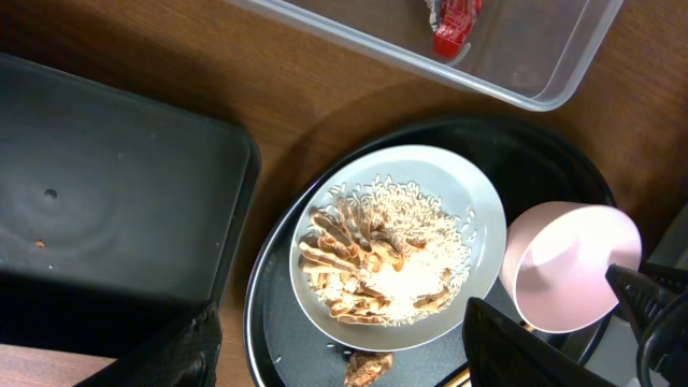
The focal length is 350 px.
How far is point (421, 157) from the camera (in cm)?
27.9
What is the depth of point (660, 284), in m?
0.275
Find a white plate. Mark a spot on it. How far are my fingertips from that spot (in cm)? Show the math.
Where the fingertips would meet: at (341, 317), depth ≈ 9.5 cm
White plate: at (449, 178), depth ≈ 29.1 cm
Forward = object depth − fingertip depth = 29.1 − 9.5 = 19.6 cm
Right of the fingertips ≈ 8.9 cm
Down from the fingertips ≈ -4.6 cm
Total distance = √(forward² + right² + down²) = √(19.6² + 8.9² + (-4.6)²) = 22.0 cm
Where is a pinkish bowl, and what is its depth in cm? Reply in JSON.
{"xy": [570, 238], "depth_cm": 33.4}
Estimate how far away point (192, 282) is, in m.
0.283
